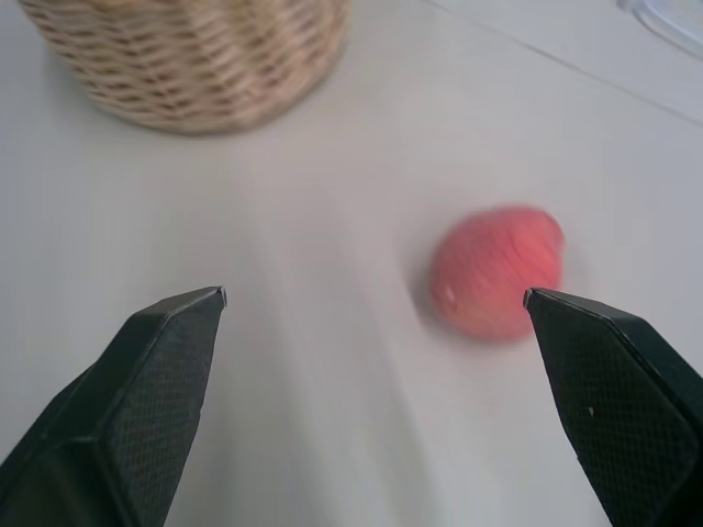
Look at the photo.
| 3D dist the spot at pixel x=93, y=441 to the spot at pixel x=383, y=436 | 15.5 cm |
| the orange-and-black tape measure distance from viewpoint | Orange-and-black tape measure not visible |
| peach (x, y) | x=497, y=271 |
